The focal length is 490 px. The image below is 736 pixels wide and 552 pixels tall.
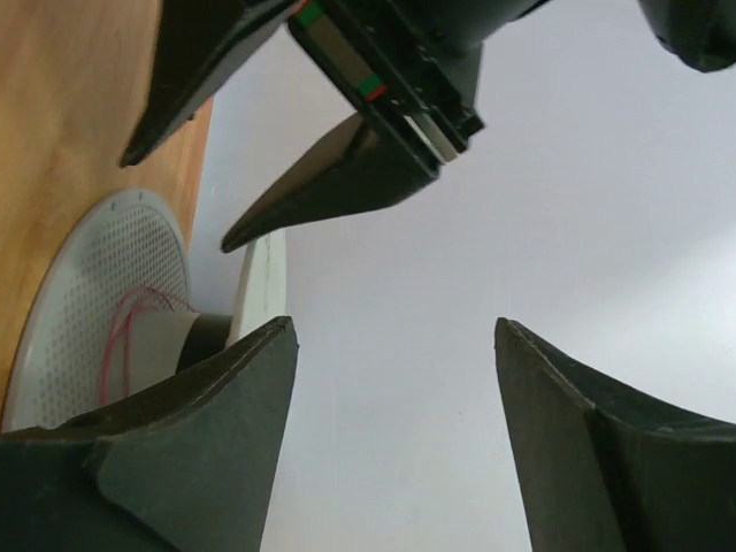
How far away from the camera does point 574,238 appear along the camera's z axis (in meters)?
0.414

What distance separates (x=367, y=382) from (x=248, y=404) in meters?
0.264

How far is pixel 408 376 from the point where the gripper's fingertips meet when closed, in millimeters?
226

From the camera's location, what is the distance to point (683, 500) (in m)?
0.052

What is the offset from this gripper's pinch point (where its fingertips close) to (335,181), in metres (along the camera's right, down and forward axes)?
(-0.014, -0.047, 0.008)

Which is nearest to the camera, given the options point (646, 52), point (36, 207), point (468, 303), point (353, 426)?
point (36, 207)

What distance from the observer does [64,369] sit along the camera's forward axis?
0.186m

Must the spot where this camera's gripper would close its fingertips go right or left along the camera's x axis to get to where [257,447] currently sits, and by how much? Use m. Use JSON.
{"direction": "left", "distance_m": 0.028}

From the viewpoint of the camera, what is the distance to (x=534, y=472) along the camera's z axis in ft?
0.351

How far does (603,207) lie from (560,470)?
1.283 feet

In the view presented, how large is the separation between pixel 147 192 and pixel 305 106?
0.665 ft

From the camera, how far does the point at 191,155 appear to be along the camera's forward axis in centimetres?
32.8

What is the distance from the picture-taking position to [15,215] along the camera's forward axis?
15.2 centimetres

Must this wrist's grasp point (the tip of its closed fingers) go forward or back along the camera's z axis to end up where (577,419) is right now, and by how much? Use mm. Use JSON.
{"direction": "back", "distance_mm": 70}

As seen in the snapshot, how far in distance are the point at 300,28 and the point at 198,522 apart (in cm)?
11.6

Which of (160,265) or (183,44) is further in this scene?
(160,265)

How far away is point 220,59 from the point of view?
139mm

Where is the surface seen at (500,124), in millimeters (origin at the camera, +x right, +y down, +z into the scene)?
(120, -136, 437)

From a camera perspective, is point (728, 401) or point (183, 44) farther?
point (728, 401)

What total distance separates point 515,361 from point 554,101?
1.314 feet

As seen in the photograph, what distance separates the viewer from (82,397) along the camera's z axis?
0.657 ft

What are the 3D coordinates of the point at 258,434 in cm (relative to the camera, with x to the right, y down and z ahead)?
(-2.4, 3.5, 11.1)

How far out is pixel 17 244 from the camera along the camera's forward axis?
0.155 metres

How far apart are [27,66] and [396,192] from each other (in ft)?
0.380

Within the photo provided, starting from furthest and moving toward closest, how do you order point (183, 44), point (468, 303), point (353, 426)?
point (468, 303) > point (353, 426) > point (183, 44)

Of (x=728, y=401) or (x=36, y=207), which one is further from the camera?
(x=728, y=401)

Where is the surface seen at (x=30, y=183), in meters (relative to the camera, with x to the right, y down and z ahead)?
(-0.104, -0.029, 0.158)
